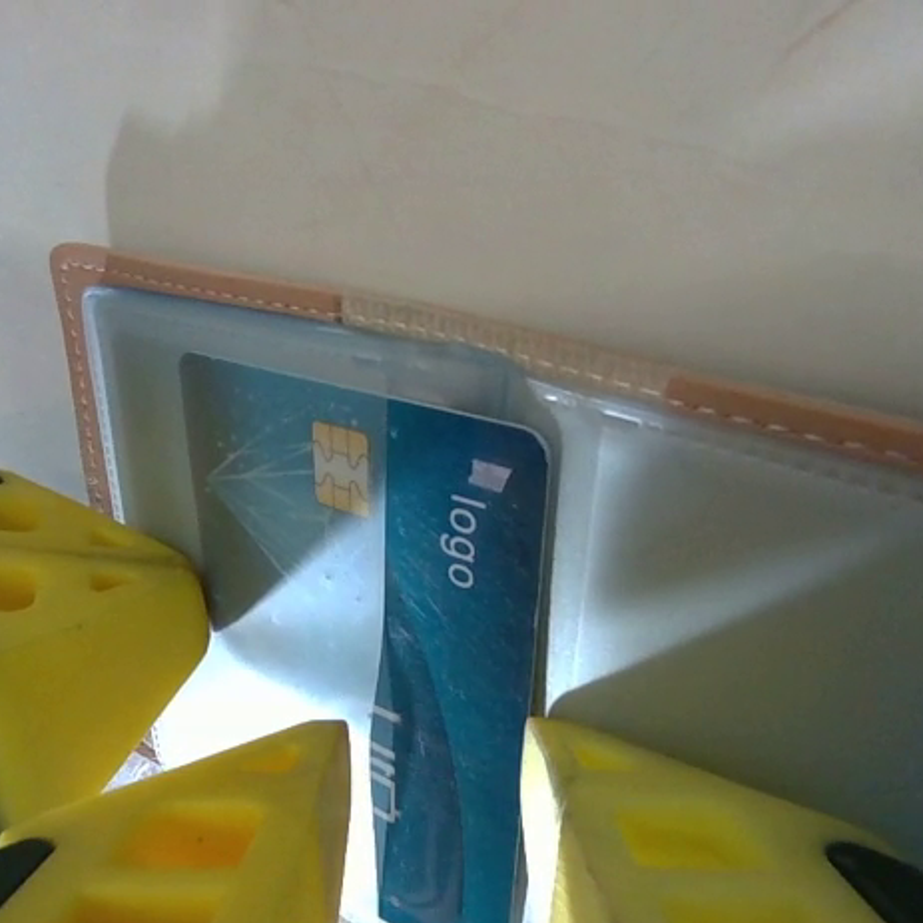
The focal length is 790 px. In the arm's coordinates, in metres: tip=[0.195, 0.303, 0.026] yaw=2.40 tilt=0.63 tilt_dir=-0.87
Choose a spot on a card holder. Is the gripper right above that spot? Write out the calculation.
Card holder: at (832, 425)
Spot straight below the gripper: (474, 723)
Offset right in the image ≈ 0.033 m
Offset up in the image ≈ 0.045 m
Image right, in the arm's axes = (cos(yaw), sin(yaw)) = (cos(2.40), sin(2.40)) = (-0.737, 0.675)
Image up, in the arm's axes = (-sin(yaw), cos(yaw)) = (-0.675, -0.737)
Move = offset right * image right + offset up * image up = 0.033 * (-0.737, 0.675) + 0.045 * (-0.675, -0.737) = (-0.055, -0.011) m
Target = tip + move = (0.195, 0.303) + (-0.055, -0.011) = (0.140, 0.292) m
Distance to move = sqrt((-0.055)^2 + (-0.011)^2) = 0.056 m
Lined up (within 0.02 m)? 0.056 >= 0.02, so no
